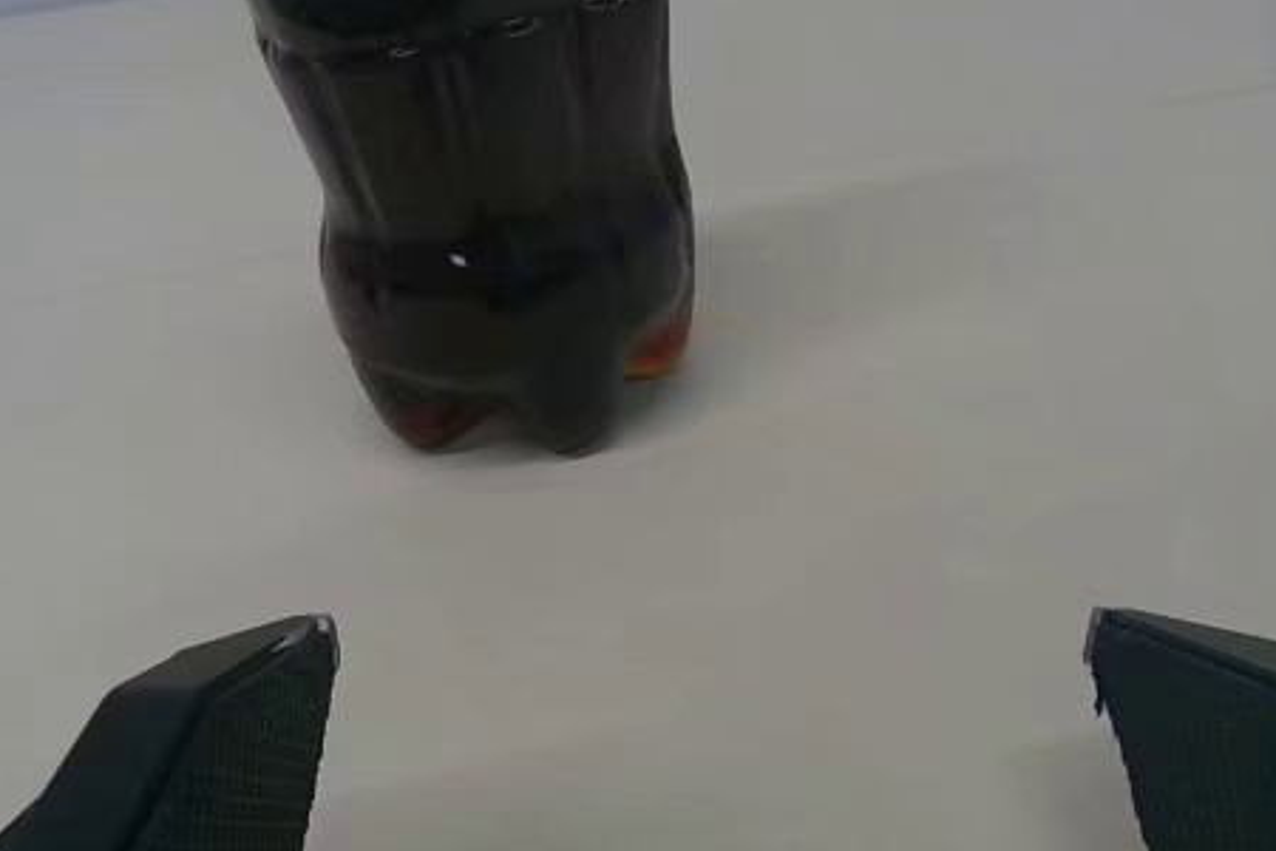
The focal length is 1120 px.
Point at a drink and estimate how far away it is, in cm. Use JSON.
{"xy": [463, 29], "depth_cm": 15.5}
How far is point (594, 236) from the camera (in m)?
0.180
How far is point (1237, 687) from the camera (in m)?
0.080
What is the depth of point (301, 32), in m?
0.157
